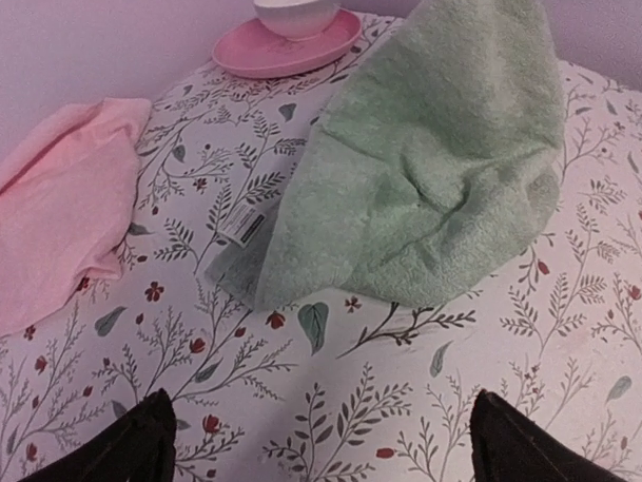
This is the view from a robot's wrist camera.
Taking depth into account, what's the distance between point (x=472, y=180) and point (x=348, y=65)?
[A] 0.240 meters [B] 0.380 meters
Answer: A
Find which of point (x=115, y=452) and point (x=191, y=63) lies farther from the camera.
[A] point (x=191, y=63) [B] point (x=115, y=452)
Answer: A
Point (x=560, y=96) vs point (x=138, y=104): is the first one nearer the camera?
[A] No [B] Yes
Answer: B
Less than 0.096 meters between the lens and point (x=472, y=180)?
[A] No [B] Yes
Answer: A
How much distance separates the camera from point (x=132, y=265)?
[A] 0.265 meters [B] 0.184 meters
Answer: A
From where this photo was taken, how far away is point (x=348, y=65)?
[A] 0.388 meters [B] 0.601 meters
Answer: A
Between point (x=191, y=63) and point (x=115, y=452), what's the distance?
[A] 0.808 meters [B] 0.519 meters
Answer: B
